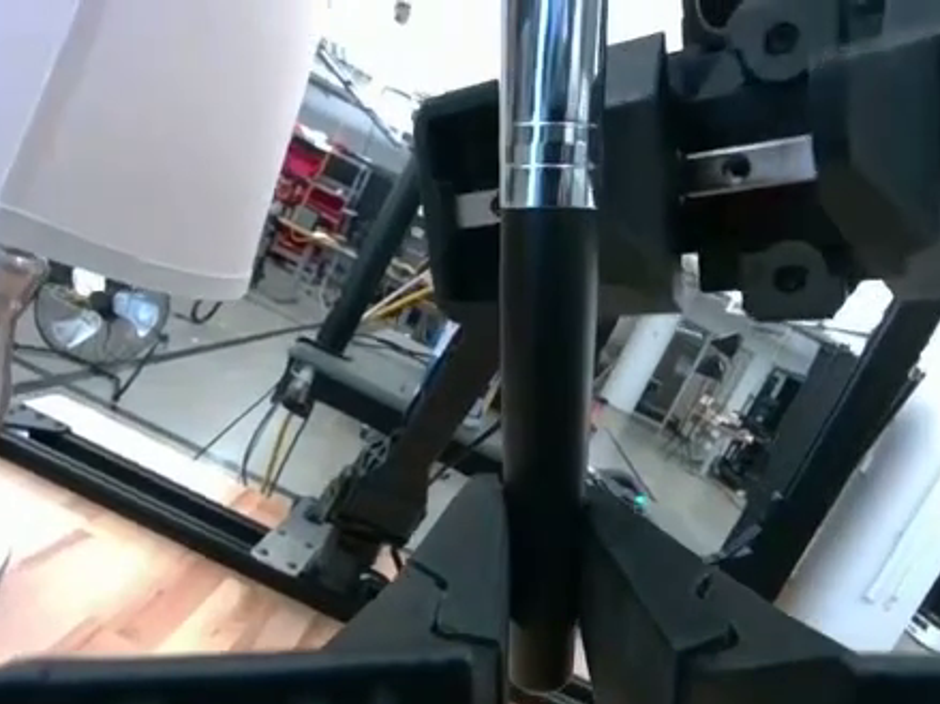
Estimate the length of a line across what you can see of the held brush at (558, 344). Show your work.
Actual size ≈ 1.2 cm
Opposite edges: (501, 343), (593, 346)
Size in the image = √((593 - 501)² + (346 - 343)²) = 92 px
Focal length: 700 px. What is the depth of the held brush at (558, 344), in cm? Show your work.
Distance from the camera = focal length · actual size / size in the image = 700 · 1.2 / 92 = 9.1 cm
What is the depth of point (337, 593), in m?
0.663
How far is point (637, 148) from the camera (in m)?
0.126
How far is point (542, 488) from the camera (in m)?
0.095
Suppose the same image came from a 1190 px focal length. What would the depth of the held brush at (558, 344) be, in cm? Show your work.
Distance from the camera = focal length · actual size / size in the image = 1190 · 1.2 / 92 = 15.5 cm
